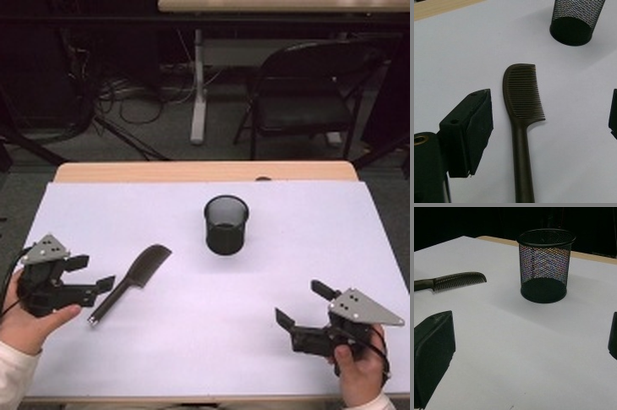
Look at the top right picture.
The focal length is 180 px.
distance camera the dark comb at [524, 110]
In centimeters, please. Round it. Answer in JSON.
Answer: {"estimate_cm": 25}
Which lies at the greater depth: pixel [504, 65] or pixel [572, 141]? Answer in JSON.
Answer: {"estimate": "pixel [504, 65]"}
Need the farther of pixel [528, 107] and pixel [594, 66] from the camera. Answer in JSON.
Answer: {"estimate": "pixel [594, 66]"}
